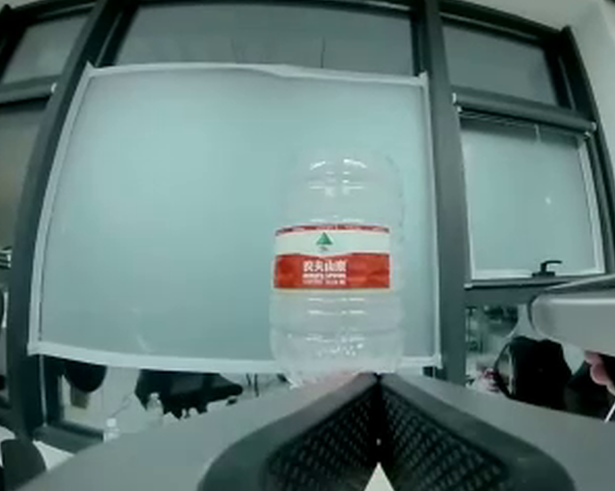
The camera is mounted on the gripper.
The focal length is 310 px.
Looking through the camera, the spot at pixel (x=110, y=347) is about 110.3cm away.
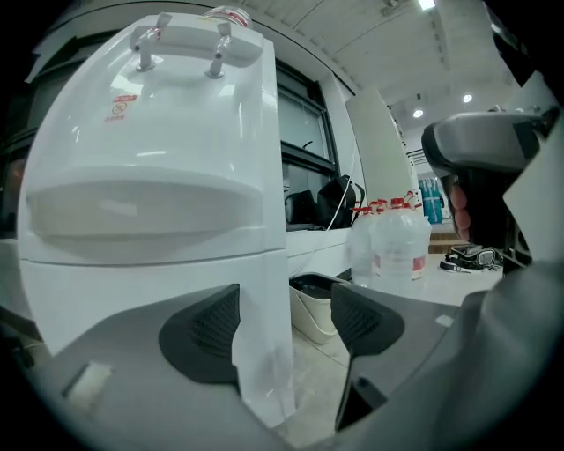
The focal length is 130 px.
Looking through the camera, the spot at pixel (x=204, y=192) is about 7.6cm away.
